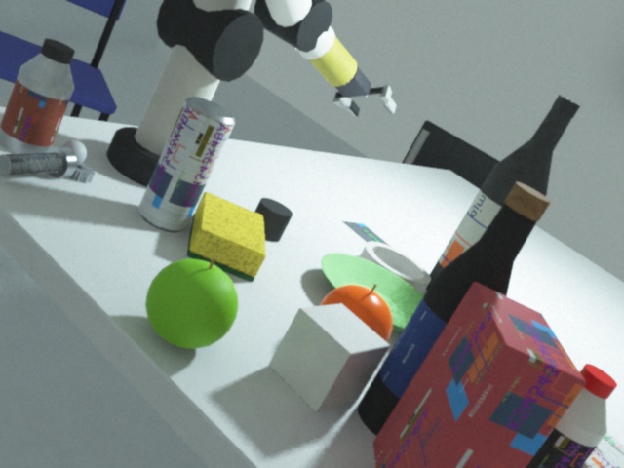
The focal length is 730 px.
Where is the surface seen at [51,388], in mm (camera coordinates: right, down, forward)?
(-618, 366, 1750)

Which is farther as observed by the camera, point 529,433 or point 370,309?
point 370,309

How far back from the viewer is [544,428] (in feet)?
1.527

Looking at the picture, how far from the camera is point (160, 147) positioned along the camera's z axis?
2.753 ft

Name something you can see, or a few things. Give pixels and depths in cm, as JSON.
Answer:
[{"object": "gear", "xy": [83, 173], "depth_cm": 76.2}, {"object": "cube", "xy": [328, 356], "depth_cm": 57.8}, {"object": "can", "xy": [185, 164], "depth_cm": 72.4}, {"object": "sponge", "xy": [227, 237], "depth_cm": 72.8}]

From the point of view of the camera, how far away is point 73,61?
2553 millimetres

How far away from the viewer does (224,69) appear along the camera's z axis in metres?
0.808

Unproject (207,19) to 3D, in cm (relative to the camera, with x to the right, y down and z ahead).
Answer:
(-11.1, -22.8, 77.9)

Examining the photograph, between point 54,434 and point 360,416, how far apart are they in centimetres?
121.6

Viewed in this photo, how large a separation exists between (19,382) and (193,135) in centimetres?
123.2

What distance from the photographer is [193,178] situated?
73.3cm

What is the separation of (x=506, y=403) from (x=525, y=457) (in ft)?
0.147

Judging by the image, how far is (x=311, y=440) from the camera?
0.549 m

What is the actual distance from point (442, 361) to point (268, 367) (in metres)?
0.159

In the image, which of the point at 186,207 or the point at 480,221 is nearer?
the point at 186,207

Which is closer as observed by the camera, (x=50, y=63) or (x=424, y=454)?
(x=424, y=454)

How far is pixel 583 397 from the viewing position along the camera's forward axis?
1.922ft

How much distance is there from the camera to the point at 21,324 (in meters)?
1.914
